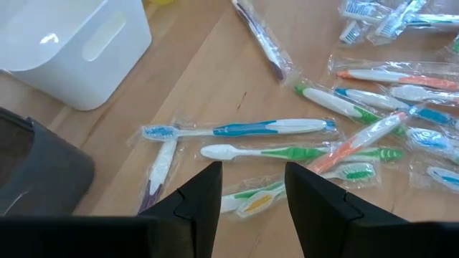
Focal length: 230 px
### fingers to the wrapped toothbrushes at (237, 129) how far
113 mm

